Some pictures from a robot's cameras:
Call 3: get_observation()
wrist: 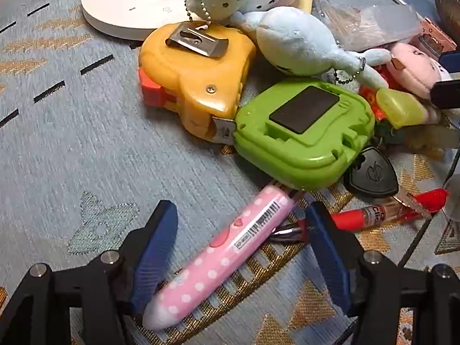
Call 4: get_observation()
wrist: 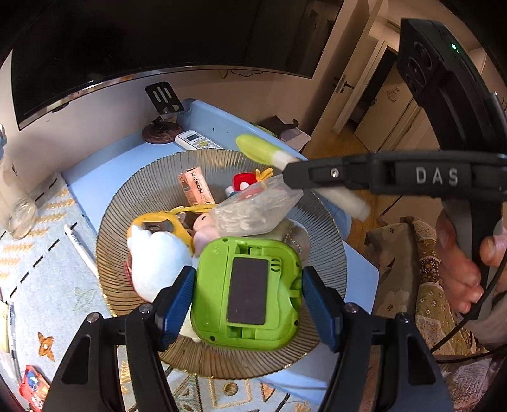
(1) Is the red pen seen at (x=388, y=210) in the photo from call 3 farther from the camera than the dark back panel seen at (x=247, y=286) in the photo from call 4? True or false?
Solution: True
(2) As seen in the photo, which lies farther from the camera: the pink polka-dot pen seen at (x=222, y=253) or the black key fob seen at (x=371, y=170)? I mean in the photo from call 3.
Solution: The black key fob
